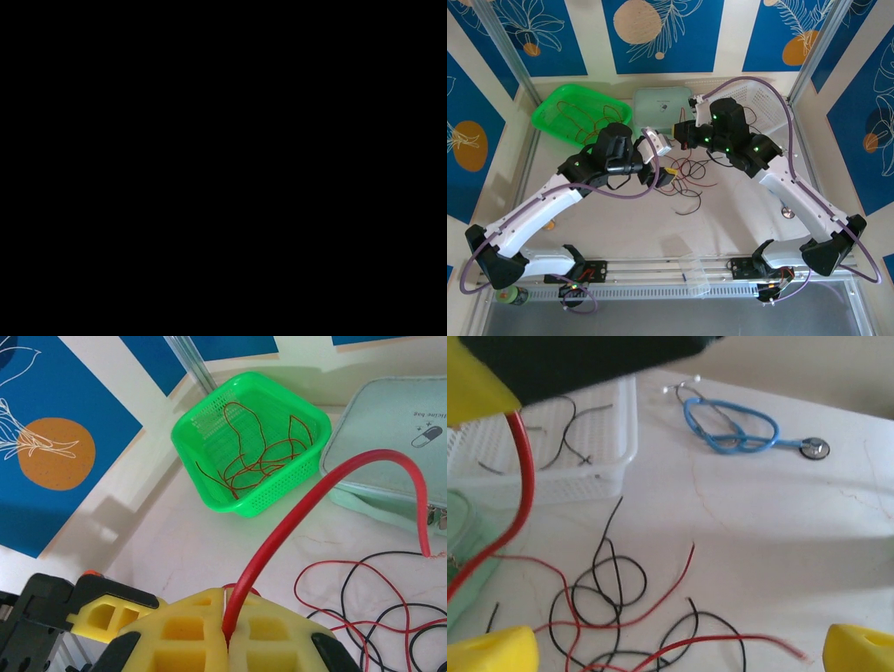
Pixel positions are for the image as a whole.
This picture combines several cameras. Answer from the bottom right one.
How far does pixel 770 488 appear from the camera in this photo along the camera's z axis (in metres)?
0.504

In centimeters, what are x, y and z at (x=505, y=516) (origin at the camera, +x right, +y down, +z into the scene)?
(-23.6, 1.9, 49.1)

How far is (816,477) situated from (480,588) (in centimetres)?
48.7

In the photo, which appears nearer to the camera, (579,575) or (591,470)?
(591,470)

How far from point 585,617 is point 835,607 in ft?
0.966

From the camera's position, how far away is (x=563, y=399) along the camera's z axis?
0.641 meters

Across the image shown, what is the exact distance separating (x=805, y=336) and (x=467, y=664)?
26.86 inches

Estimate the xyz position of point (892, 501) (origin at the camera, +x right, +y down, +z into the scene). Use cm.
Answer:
(31.7, -0.4, 48.1)

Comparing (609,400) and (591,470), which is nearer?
(591,470)

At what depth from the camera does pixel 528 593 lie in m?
0.423

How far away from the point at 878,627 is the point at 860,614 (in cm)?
2.1

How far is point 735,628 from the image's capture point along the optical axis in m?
0.386

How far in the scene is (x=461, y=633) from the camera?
39.6cm

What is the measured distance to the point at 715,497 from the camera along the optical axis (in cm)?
50.0

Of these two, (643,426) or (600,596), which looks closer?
(600,596)

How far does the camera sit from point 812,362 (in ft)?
2.061

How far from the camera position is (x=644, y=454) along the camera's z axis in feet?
1.830
